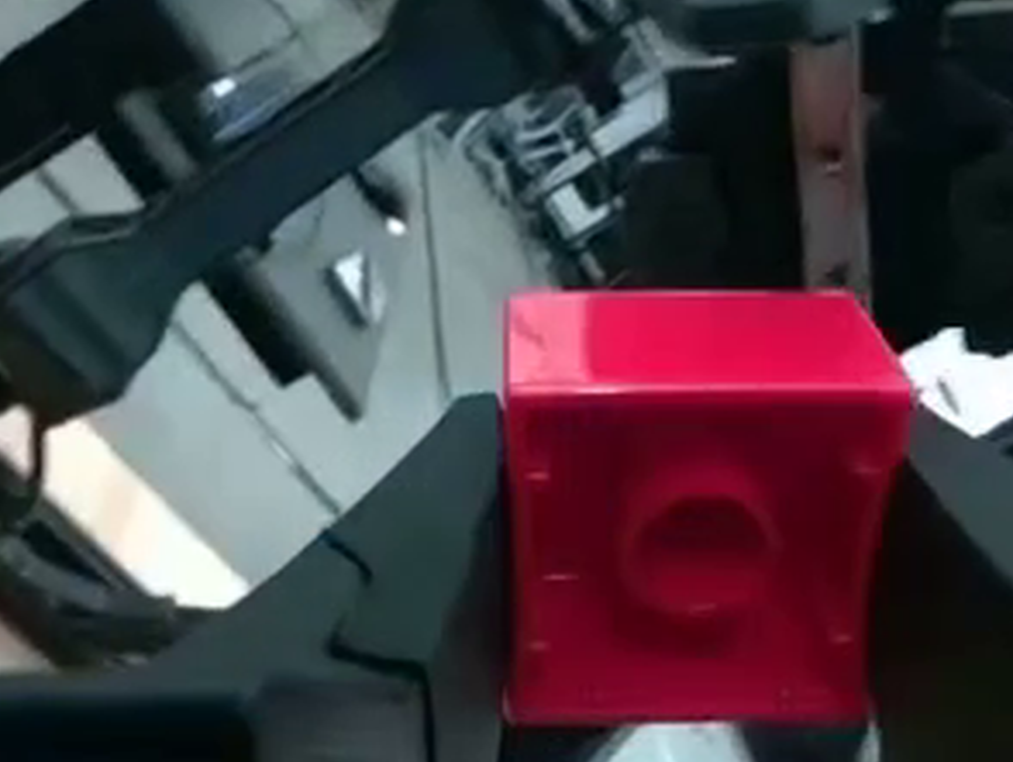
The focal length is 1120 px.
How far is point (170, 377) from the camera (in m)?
2.548
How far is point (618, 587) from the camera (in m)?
0.091
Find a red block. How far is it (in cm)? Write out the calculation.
Position in the image: (704, 512)
Edge pixels: (706, 291), (706, 718)
Span in pixels = 718 - 291 = 427 px
Physical span ≈ 3.6 cm
Depth = focal length · physical span / span in pixels = 1120 · 3.6 / 427 = 9.4 cm
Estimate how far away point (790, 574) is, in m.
0.091
